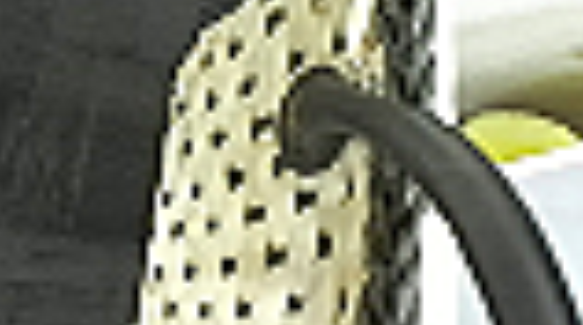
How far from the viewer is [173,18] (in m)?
0.83

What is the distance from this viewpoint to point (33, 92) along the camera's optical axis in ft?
2.46

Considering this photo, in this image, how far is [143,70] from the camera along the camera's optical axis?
2.654 ft

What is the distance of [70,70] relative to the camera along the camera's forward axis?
76.8 cm

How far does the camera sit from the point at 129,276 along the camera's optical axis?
2.642ft

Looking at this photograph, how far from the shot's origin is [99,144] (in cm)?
78.5

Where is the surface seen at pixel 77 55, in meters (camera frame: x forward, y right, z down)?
(0.773, -0.235, -0.120)

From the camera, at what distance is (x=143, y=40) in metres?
0.81

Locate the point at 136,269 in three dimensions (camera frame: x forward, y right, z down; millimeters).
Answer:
(807, -177, 124)

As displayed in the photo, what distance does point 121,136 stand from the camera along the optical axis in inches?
31.34

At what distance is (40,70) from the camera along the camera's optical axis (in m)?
0.75
